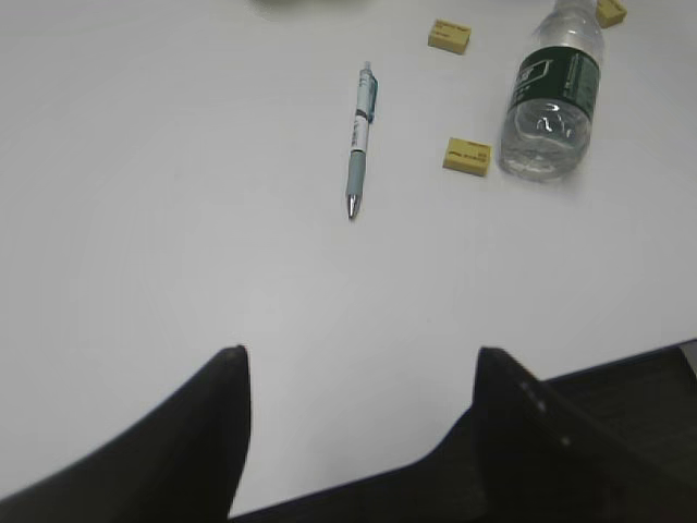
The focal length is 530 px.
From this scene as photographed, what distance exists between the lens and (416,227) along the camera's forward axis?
0.383 meters

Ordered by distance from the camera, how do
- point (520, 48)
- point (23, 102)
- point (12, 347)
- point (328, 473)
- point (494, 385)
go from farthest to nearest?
point (520, 48) → point (23, 102) → point (12, 347) → point (328, 473) → point (494, 385)

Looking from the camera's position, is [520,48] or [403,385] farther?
[520,48]

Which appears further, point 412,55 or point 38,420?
point 412,55

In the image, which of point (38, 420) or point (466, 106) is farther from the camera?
point (466, 106)

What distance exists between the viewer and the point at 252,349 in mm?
340

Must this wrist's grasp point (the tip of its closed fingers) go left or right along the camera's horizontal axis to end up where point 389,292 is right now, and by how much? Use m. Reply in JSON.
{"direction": "right", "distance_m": 0.024}

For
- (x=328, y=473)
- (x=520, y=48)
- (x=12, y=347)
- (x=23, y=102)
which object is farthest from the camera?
(x=520, y=48)

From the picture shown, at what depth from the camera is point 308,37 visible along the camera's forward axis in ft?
1.533

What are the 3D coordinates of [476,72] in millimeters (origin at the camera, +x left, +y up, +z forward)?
(-107, 142, 452)

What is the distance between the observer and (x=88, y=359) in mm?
335

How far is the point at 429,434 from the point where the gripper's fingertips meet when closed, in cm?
21.9

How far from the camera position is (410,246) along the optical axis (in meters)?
0.376

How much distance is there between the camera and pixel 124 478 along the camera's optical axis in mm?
70

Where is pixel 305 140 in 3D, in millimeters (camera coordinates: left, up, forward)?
(34, 80, 417)

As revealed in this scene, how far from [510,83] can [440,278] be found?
0.624 ft

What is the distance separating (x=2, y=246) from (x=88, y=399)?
0.130 m

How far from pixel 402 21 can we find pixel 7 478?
0.444 m

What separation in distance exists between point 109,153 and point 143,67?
89mm

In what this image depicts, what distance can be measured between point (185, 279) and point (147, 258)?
0.032 metres

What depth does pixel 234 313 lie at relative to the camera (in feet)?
1.151

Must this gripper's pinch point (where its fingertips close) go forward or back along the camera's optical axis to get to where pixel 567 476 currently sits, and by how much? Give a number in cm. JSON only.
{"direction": "back", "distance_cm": 4.8}

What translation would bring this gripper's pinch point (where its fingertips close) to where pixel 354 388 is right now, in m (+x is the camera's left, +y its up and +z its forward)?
(-0.001, -0.055, 0.210)

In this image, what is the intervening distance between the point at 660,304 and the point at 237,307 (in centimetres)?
28.0

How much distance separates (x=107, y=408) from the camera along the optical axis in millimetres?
322

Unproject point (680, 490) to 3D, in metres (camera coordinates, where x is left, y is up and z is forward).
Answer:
(-0.042, -0.031, 0.068)

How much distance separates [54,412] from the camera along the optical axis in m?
0.321
